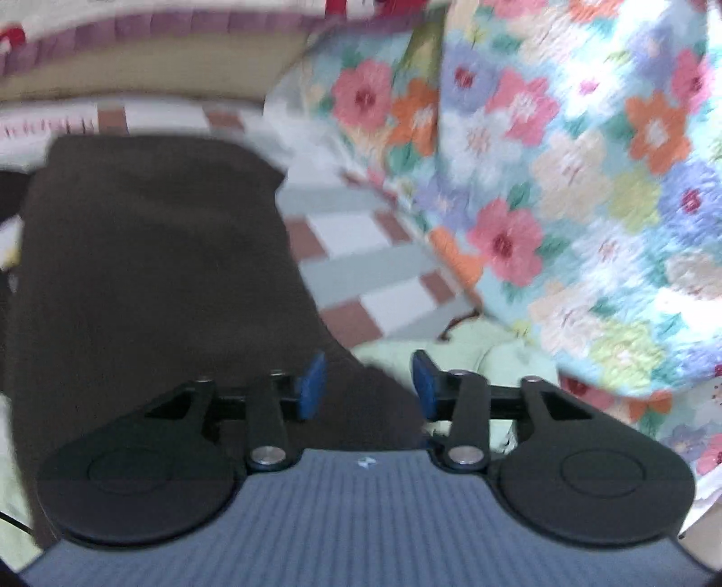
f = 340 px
[INFO] camera-to-spot at 255,516 distance (centimeters): 4.5
[INFO] range to the spot at 301,218 (centimeters): 42.6
[INFO] more distant of the spot at 392,86 / the spot at 546,199: spot at 392,86
[INFO] the spot at 255,516 distance from the spot at 546,199 (centimeters): 60.9
[INFO] distance from camera to the spot at 548,207 (centimeters): 52.2
[INFO] which nearer the spot at 412,146 vs the spot at 422,287: spot at 422,287
[INFO] straight-line distance the spot at 422,287 to the spot at 412,146 (centimeters): 32.6
